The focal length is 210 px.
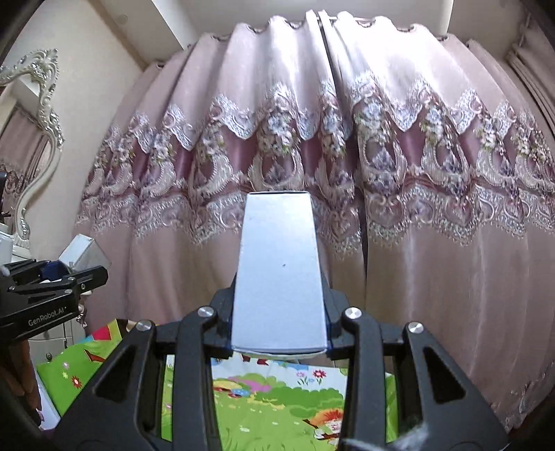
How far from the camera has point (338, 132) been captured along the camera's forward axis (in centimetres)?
64.2

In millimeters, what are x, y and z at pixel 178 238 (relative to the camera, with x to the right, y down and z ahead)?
(-401, 88, 777)

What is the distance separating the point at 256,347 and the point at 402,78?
990 millimetres

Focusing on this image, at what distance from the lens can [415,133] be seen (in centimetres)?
60.9

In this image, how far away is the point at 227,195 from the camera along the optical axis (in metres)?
0.731

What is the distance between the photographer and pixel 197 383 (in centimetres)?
4.1

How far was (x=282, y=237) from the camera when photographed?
0.098 metres

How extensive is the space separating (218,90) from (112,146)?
0.681 m

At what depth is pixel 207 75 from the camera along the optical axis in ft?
3.093

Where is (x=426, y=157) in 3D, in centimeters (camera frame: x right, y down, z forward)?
(49.3, -20.0, 57.4)

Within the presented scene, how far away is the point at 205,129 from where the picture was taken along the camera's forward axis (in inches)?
30.36

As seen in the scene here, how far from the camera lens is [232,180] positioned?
0.745 metres

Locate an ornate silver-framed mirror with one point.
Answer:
(41, 103)

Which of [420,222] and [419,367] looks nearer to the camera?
[419,367]

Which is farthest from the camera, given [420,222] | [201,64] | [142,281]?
[201,64]

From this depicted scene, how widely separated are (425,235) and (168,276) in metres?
0.929

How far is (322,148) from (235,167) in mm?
320

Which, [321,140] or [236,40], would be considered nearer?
[321,140]
